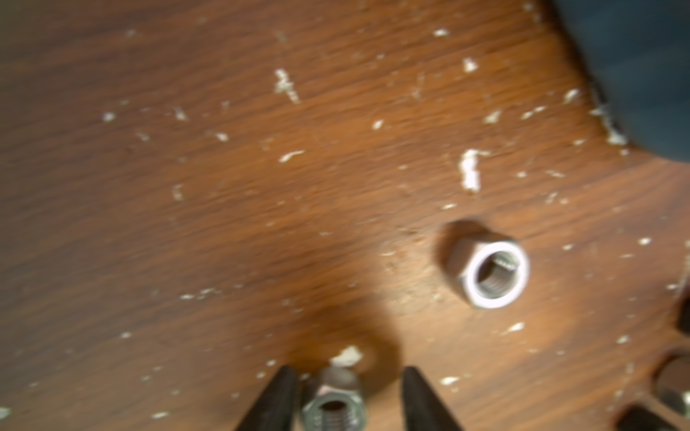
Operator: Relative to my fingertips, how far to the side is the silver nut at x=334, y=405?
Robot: left 0.5 cm
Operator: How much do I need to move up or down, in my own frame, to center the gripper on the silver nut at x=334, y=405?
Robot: down 1.3 cm
